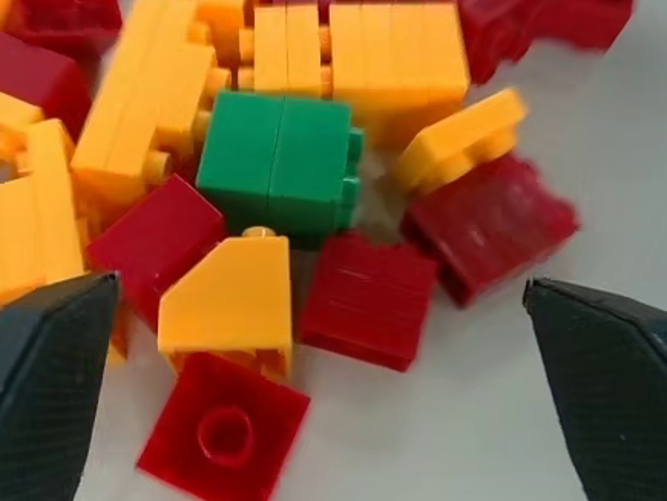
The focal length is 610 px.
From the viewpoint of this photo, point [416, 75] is 164 millimetres away.
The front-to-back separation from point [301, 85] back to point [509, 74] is 47 millimetres.
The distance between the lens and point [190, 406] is 133 millimetres.
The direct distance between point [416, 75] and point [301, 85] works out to 31 millimetres.
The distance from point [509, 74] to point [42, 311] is 180 millimetres.
